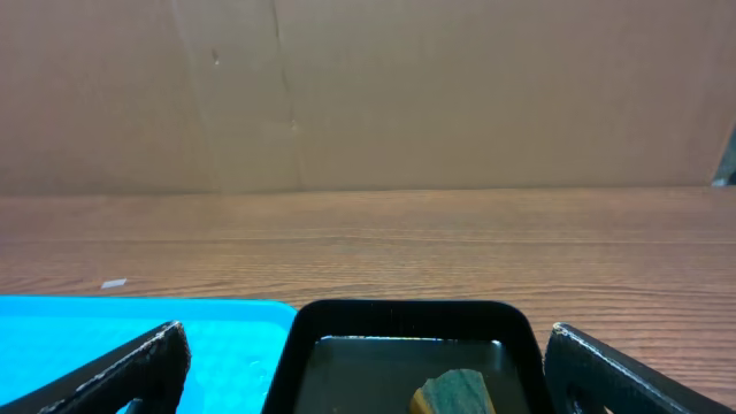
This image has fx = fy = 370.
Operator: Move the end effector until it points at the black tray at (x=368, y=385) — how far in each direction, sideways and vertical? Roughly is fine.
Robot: Right: 2 millimeters, then down: 179 millimeters
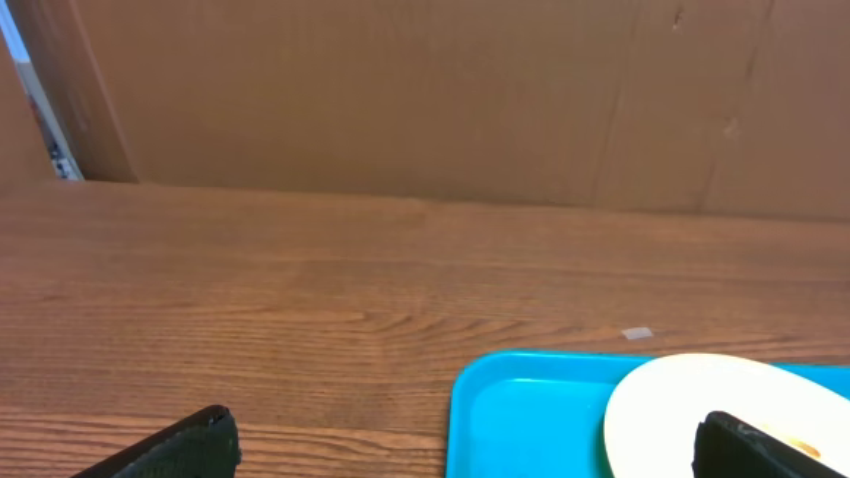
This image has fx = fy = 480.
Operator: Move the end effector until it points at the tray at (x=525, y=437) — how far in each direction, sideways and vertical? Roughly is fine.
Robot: Right: 37 millimeters, then down: 157 millimeters
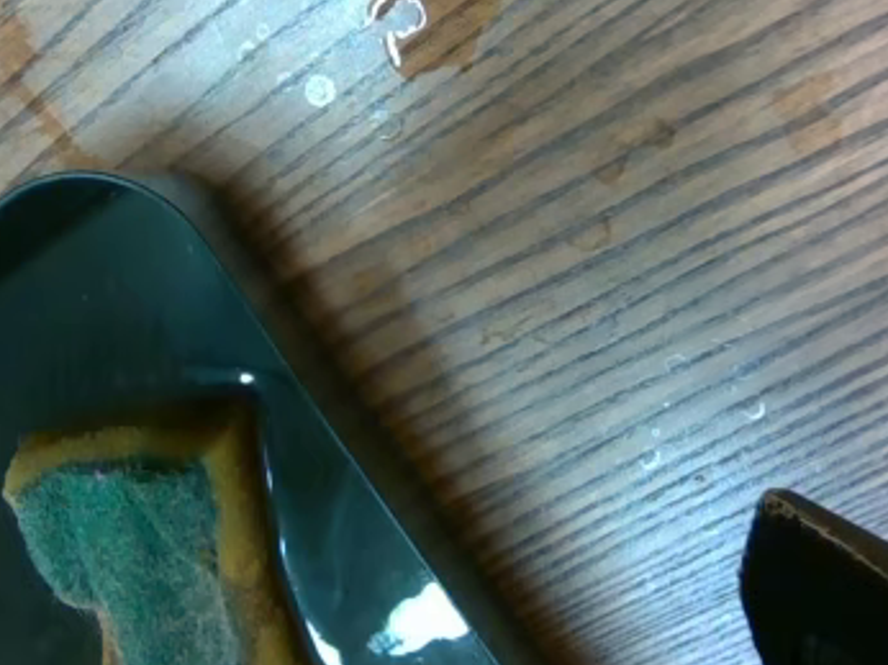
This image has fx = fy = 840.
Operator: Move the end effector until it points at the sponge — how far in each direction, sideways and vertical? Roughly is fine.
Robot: Left: 45 millimeters, then down: 68 millimeters
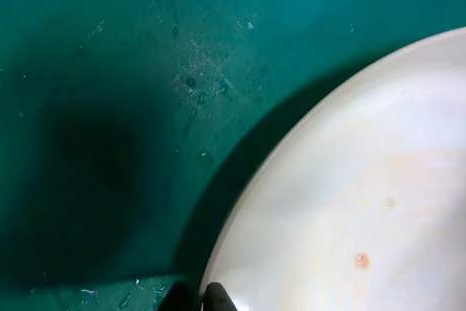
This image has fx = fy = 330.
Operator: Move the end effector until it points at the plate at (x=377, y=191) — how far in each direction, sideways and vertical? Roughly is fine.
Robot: Right: 64 millimeters, then up: 19 millimeters
